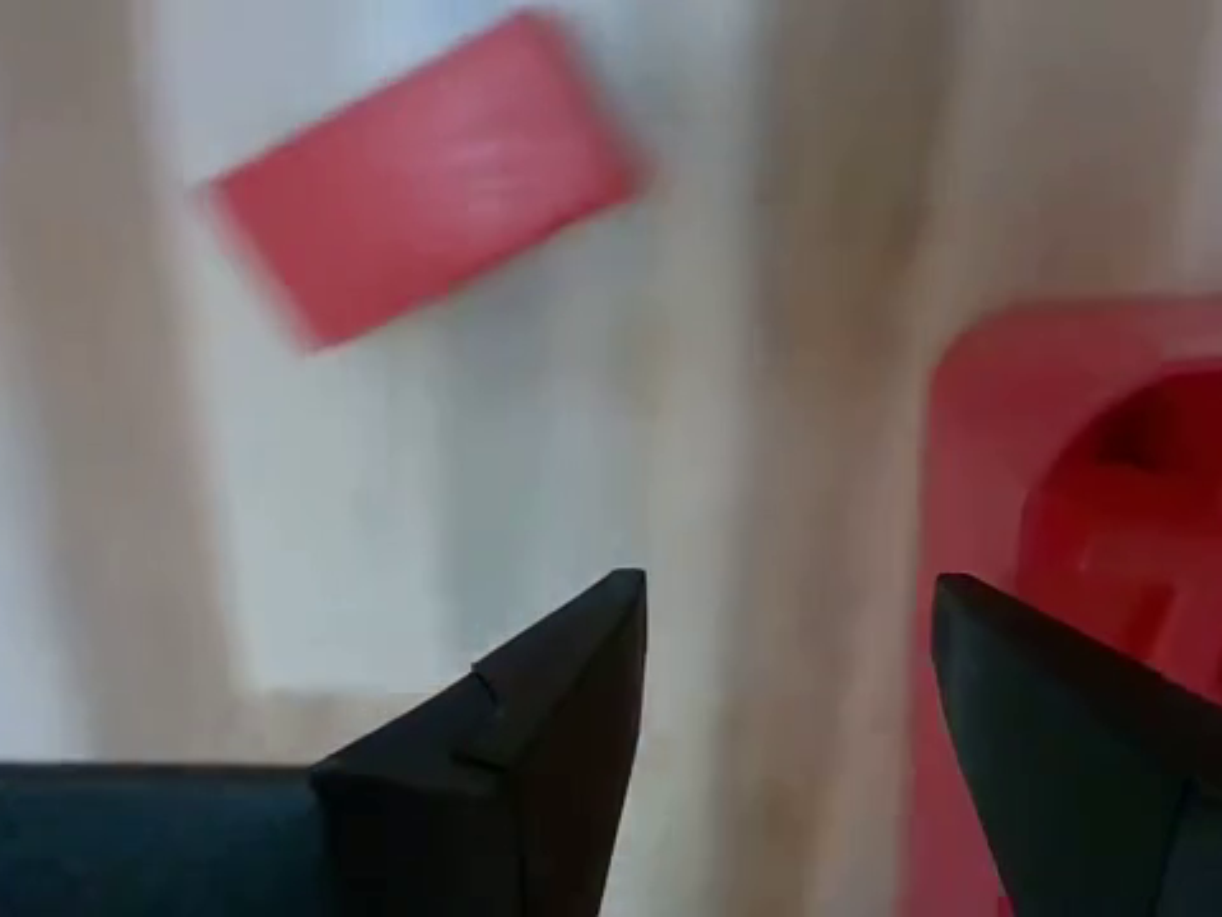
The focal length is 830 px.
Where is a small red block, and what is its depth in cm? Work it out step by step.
Pixel: (423, 177)
Edges: (269, 272), (595, 93)
Apparent size = √((595 − 269)² + (272 − 93)²) = 372 px
Real size ≈ 5.7 cm
Distance = focal length × real size / apparent size = 830 × 5.7 / 372 = 12.7 cm
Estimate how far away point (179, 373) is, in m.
0.147
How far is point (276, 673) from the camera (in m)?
0.174
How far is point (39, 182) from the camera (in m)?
0.133
